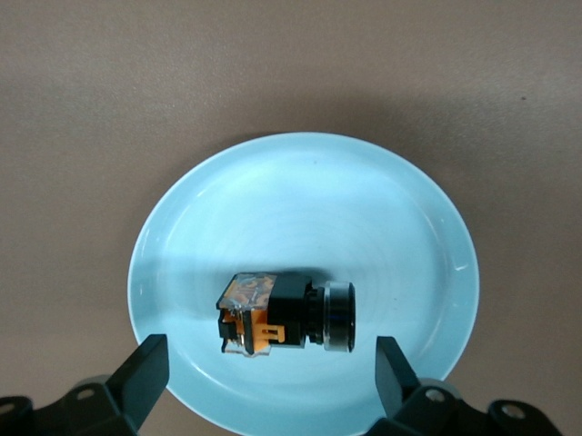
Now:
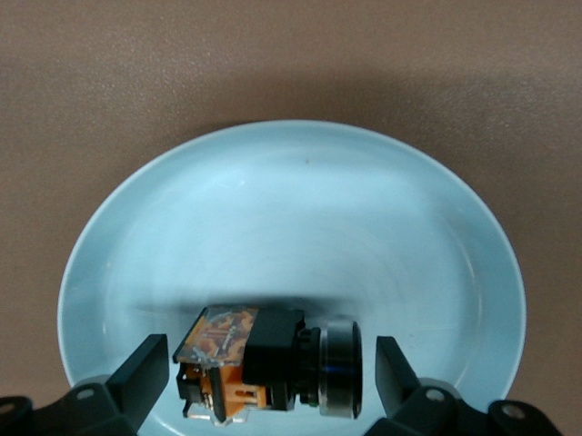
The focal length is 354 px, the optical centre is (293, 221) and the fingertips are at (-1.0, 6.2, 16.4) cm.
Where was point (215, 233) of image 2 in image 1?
[245, 216]
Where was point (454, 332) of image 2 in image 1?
[427, 297]
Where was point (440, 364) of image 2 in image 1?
[417, 322]
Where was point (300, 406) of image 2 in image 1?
[309, 344]
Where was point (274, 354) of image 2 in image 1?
[291, 303]
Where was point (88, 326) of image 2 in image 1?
[147, 288]
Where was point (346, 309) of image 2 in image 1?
[344, 276]
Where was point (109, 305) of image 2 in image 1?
[163, 271]
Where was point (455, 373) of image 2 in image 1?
[428, 331]
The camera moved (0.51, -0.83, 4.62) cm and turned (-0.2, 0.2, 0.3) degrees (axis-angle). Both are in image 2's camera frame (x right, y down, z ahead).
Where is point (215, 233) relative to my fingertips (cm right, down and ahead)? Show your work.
Same point in image 1: (245, 216)
Lens distortion: small
Without the rotation = (245, 216) rotated by (0.2, -0.2, -0.3) degrees = (244, 215)
Disparity in x = 244 - 215 = 29 px
Pixels from centre = 244 - 293 = -49 px
Depth = (focal length * move right - pixels from centre * move ahead) / disparity = (354 * 0.51 - (-49) * 4.62) / 29 = (180.54 - (-226.38)) / 29 = 406.92 / 29 = 14.0 cm
Right of the camera = (x - centre x) * depth / focal length = (215 - 293) * 14.0 / 354 = -3.1 cm
Down from the camera = (y - centre y) * depth / focal length = (233 - 221) * 14.0 / 354 = 0.5 cm
Offset = (right, down, depth) - fingertips = (-3.1, 0.5, 14.0) - (-1.0, 6.2, 16.4) = (-2.1, -5.7, -2.4) cm
Would the fingertips close on that exact spot? no
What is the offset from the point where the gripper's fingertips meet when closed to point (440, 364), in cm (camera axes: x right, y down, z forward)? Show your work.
Same point in image 1: (417, 322)
Lens distortion: small
Without the rotation = (417, 322) rotated by (0.2, -0.2, -0.3) degrees = (416, 320)
Disparity in y = 320 - 364 = -44 px
Pixels from centre = 320 - 221 = 99 px
Depth = (focal length * move down - pixels from centre * move ahead) / disparity = (354 * (-0.83) - 99 * 4.62) / (-44) = (-293.82 - 457.38) / (-44) = -751.2 / (-44) = 17.1 cm
Right of the camera = (x - centre x) * depth / focal length = (440 - 293) * 17.1 / 354 = 7.1 cm
Down from the camera = (y - centre y) * depth / focal length = (364 - 221) * 17.1 / 354 = 6.9 cm
Offset = (right, down, depth) - fingertips = (7.1, 6.9, 17.1) - (-1.0, 6.2, 16.4) = (8.1, 0.7, 0.7) cm
Would the fingertips close on that exact spot? no
